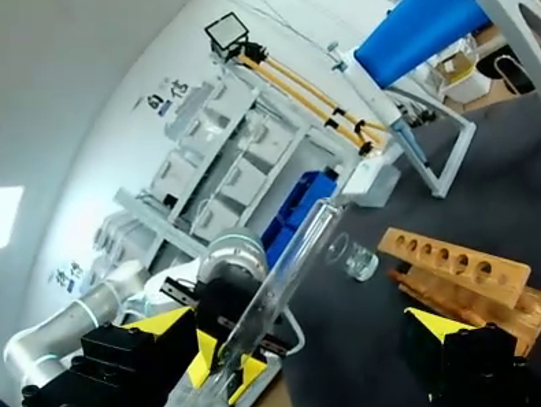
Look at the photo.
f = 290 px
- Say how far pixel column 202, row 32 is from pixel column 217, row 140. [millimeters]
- Approx. 1323 millimeters.
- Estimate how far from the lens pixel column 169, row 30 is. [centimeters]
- Approx. 232.2 centimeters.
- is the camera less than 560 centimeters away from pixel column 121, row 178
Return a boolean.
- True
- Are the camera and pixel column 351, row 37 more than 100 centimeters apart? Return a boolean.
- True
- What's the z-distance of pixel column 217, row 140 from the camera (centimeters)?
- Approx. 188.6 centimeters.
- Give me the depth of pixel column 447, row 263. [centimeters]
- Approx. 23.7 centimeters.
